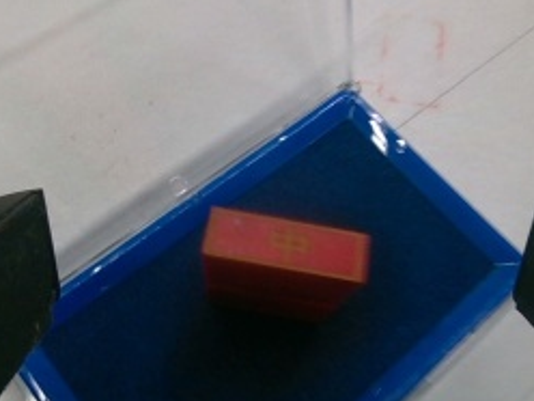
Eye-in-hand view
Any idea how wide the small red block is? A rough figure will do.
Approximately 37 millimetres.
Where along the depth axis is the small red block, counting from the camera? A rough figure will do.
Approximately 104 millimetres.
